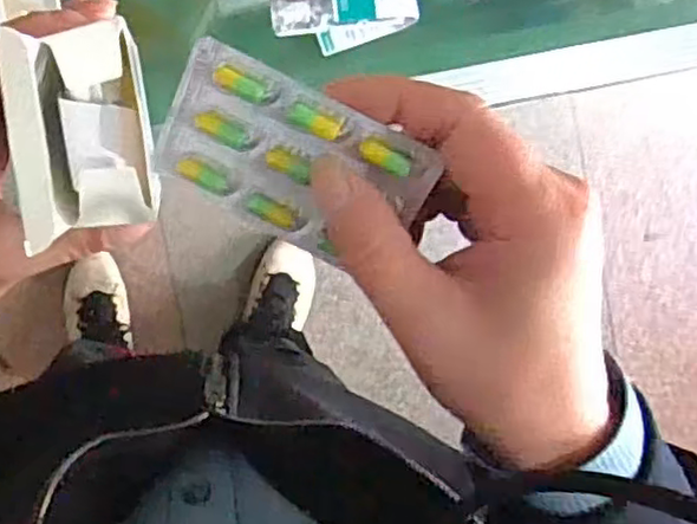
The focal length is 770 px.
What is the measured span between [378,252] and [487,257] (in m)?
0.033

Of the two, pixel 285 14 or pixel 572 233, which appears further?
pixel 285 14

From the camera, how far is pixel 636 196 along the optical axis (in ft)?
4.881

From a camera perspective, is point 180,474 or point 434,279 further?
point 180,474

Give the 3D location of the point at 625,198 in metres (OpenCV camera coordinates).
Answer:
(0.502, -0.124, 1.490)

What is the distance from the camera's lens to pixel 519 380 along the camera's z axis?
25.4 centimetres

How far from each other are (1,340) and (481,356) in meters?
1.176

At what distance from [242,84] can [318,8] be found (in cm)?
28.9

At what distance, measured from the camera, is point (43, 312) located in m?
1.271

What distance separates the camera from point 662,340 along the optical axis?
1.575 metres

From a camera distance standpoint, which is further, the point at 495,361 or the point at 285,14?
the point at 285,14

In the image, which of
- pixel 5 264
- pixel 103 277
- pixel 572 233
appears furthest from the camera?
pixel 103 277

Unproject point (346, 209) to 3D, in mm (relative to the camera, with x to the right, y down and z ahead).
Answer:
(-1, -17, 247)

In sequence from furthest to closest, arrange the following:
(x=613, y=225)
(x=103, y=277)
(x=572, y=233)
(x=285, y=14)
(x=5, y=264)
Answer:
(x=613, y=225)
(x=103, y=277)
(x=285, y=14)
(x=5, y=264)
(x=572, y=233)

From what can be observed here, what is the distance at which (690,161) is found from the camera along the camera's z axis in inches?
59.43

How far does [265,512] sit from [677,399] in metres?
1.461

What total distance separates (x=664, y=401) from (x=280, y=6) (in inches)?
53.01

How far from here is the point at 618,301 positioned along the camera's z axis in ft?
5.025

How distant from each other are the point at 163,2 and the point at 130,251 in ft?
1.884

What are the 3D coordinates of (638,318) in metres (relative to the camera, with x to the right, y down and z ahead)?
(0.533, 0.097, 1.545)

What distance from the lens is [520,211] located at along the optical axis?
0.238 m

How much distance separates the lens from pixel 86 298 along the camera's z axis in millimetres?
1265

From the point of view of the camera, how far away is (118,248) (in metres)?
1.325
